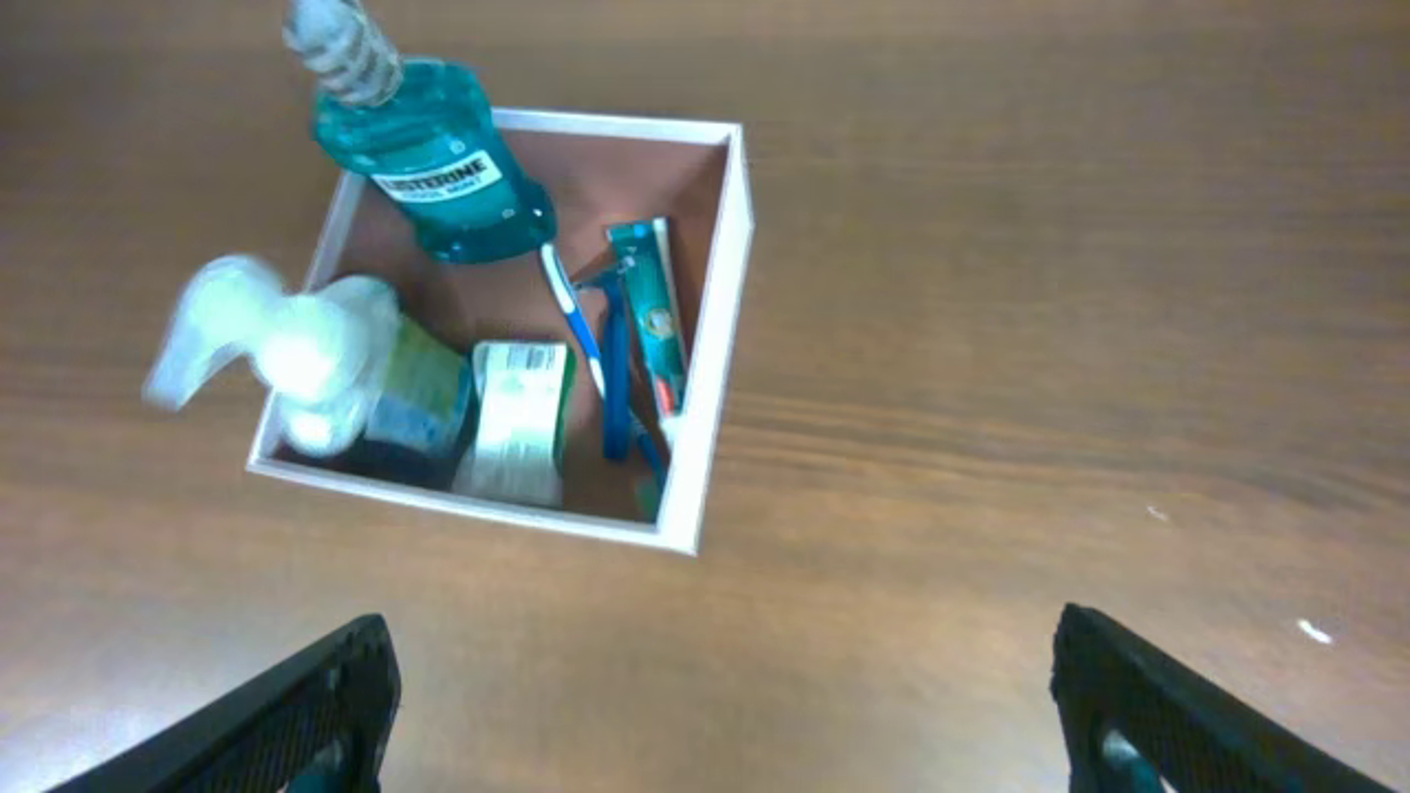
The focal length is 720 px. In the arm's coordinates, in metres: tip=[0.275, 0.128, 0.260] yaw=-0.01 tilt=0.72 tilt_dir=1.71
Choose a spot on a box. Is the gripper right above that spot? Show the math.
Box: pixel (628, 168)
Spot straight below the gripper: (770, 619)
Offset right in the image ≈ -0.069 m
Offset up in the image ≈ 0.228 m
Image right, in the arm's axes = (cos(yaw), sin(yaw)) = (cos(-0.01), sin(-0.01)) = (1.000, -0.010)
Image up, in the arm's axes = (-sin(yaw), cos(yaw)) = (0.010, 1.000)
Move = offset right × image right + offset up × image up = -0.069 × (1.000, -0.010) + 0.228 × (0.010, 1.000) = (-0.067, 0.229) m
New position = tip + move = (0.275, 0.128) + (-0.067, 0.229) = (0.208, 0.357) m
Distance to move = √((-0.067)² + 0.229²) = 0.239 m
Lined up (within 0.02 m)? 0.239 ≥ 0.02, so no
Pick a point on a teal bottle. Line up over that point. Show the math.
Teal bottle: pixel (404, 124)
Spot straight below the gripper: (770, 619)
Offset right in the image ≈ -0.151 m
Offset up in the image ≈ 0.206 m
Image right, in the arm's axes = (cos(yaw), sin(yaw)) = (cos(-0.01), sin(-0.01)) = (1.000, -0.010)
Image up, in the arm's axes = (-sin(yaw), cos(yaw)) = (0.010, 1.000)
Move = offset right × image right + offset up × image up = -0.151 × (1.000, -0.010) + 0.206 × (0.010, 1.000) = (-0.149, 0.208) m
New position = tip + move = (0.275, 0.128) + (-0.149, 0.208) = (0.126, 0.336) m
Distance to move = √((-0.149)² + 0.208²) = 0.256 m
Lined up already (within 0.02 m)? 0.256 ≥ 0.02, so no
